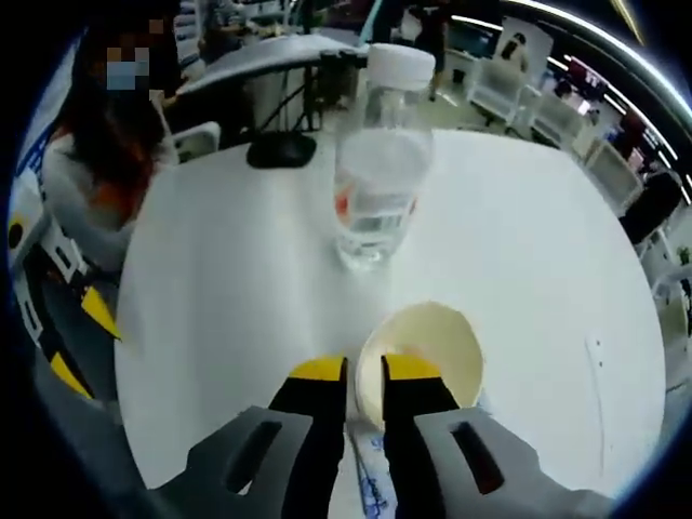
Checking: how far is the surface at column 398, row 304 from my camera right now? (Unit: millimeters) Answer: 190 millimeters
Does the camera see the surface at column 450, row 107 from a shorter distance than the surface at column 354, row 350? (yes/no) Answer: no
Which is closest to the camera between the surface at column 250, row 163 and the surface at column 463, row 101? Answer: the surface at column 250, row 163
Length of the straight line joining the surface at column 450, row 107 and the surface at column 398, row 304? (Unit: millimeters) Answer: 2748 millimeters
